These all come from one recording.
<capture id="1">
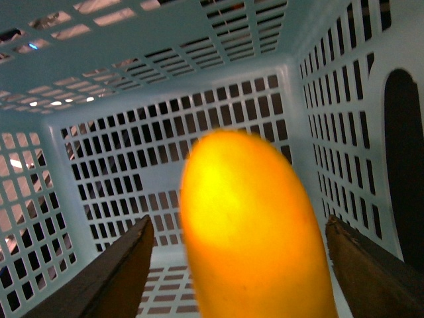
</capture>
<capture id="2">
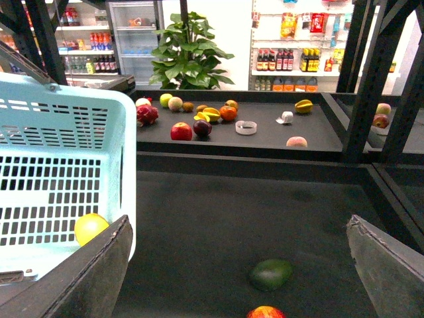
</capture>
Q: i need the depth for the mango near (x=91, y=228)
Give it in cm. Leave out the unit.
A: 43.8
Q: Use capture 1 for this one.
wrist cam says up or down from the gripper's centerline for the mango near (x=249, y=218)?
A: up
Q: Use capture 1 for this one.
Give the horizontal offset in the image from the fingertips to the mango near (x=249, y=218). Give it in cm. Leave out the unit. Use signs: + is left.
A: -0.4
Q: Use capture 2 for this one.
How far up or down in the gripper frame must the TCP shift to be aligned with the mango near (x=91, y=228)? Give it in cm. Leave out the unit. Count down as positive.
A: 24.5
